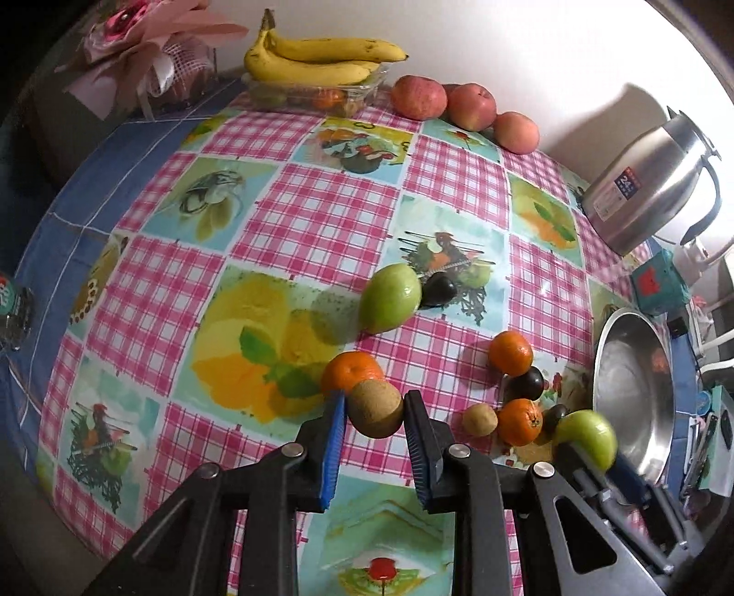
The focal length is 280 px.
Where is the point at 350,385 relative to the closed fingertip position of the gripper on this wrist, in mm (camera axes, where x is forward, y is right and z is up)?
(30, -12, -2)

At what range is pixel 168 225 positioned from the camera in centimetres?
21.1

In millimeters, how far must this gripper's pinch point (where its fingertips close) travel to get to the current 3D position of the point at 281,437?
86

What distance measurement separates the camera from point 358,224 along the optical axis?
0.240 metres

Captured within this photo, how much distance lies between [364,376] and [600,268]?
0.351 metres

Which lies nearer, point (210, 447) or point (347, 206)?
point (210, 447)

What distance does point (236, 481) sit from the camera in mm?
63

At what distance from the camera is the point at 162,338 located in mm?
179

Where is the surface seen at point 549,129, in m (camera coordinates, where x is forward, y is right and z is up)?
(0.320, 0.301, 0.328)

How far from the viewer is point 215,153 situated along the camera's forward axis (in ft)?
0.817

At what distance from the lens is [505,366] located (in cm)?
19.2

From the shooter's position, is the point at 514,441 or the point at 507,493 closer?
the point at 507,493

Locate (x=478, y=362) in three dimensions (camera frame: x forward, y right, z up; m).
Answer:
(0.214, 0.085, -0.032)

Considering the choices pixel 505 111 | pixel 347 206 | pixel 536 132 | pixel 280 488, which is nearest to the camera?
pixel 280 488

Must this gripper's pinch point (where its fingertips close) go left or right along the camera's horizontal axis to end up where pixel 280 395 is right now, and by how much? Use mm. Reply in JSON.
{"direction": "left", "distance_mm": 63}

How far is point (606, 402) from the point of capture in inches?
8.68

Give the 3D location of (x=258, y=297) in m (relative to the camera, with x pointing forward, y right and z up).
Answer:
(0.204, -0.087, 0.019)

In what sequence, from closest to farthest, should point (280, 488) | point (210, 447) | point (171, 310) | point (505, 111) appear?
point (280, 488), point (210, 447), point (171, 310), point (505, 111)

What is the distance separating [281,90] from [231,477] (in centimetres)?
40.0

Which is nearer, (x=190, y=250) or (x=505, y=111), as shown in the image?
(x=190, y=250)

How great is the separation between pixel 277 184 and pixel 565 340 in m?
0.328

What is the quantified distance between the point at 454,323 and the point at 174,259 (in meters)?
0.250

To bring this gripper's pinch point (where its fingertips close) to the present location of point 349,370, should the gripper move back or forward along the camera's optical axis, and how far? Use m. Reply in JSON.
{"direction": "forward", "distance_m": 0.034}

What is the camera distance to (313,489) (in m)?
0.063

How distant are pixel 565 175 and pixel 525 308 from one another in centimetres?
32.9

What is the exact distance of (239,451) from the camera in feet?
0.538

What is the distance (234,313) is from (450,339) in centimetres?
16.9
